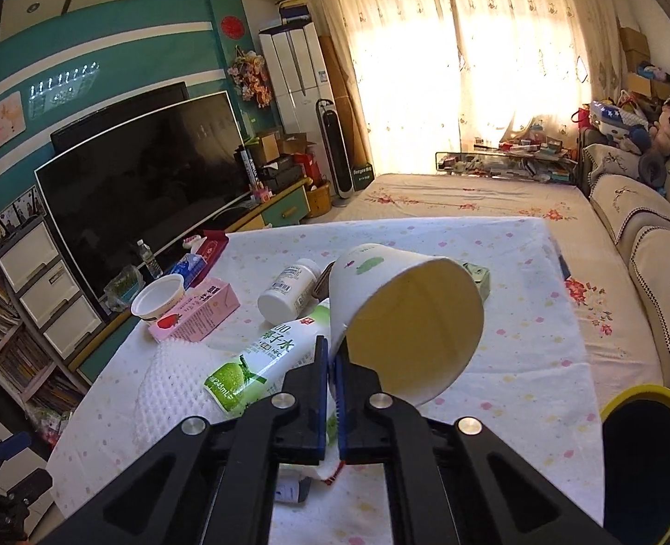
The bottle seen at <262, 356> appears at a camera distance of 0.22 metres.
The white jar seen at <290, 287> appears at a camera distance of 0.31 metres.
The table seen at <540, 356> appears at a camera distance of 0.21 metres.
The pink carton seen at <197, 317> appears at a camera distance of 0.32 metres.
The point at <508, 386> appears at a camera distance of 0.20 metres.
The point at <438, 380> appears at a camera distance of 0.14 metres.
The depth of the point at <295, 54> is 1.98 metres.
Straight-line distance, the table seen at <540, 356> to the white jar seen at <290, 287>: 0.27 metres.
